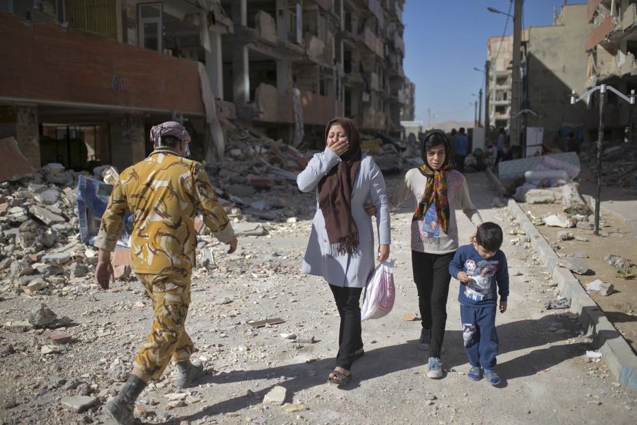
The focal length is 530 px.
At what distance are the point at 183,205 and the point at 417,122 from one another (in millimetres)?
73896

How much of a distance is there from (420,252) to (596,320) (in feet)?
5.38

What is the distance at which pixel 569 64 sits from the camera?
1455 inches

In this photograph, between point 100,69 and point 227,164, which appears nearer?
point 100,69

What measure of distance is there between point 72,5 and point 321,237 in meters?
10.4

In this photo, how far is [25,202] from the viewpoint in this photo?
8.04 m

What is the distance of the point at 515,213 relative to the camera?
1039cm

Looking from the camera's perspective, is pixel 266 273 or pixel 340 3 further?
pixel 340 3

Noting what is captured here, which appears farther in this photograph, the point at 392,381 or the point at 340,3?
the point at 340,3

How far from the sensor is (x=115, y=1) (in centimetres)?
1202

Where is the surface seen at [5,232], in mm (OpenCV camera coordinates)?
(-4231, 265, 7160)

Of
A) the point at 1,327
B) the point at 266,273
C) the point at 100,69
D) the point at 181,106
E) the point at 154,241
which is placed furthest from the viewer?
the point at 181,106

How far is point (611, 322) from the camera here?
4398mm

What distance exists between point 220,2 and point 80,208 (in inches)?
607

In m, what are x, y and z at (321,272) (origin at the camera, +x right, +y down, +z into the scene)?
(0.02, 0.39, 3.44)

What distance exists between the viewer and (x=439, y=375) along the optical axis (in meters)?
3.42

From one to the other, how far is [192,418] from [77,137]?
67.8ft

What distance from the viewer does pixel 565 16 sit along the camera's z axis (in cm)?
3672

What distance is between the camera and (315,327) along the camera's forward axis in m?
4.52

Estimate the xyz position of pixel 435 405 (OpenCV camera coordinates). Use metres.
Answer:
(0.69, 1.13, 3.11)

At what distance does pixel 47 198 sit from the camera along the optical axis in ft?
27.6

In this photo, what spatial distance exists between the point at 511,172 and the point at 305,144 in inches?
465

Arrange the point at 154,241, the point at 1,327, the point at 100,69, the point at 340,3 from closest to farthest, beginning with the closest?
the point at 154,241 < the point at 1,327 < the point at 100,69 < the point at 340,3
